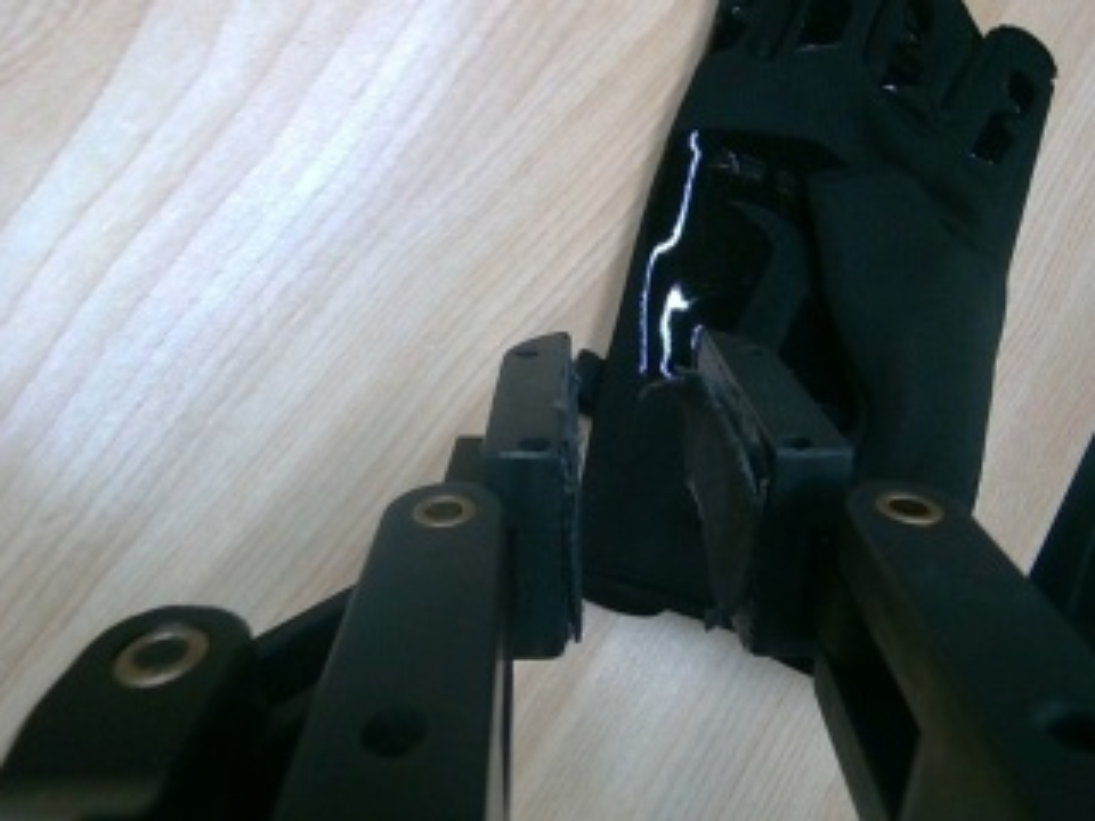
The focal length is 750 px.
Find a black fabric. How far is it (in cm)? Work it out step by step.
Location: (829, 224)
Edges: (630, 274), (997, 344)
Size in pixels = √((997 - 630)² + (344 - 274)²) = 374 px
Physical size ≈ 9.3 cm
Depth = focal length · physical size / size in pixels = 750 · 9.3 / 374 = 18.6 cm
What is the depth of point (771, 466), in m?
0.08
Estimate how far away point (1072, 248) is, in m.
0.21
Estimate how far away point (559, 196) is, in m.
0.18
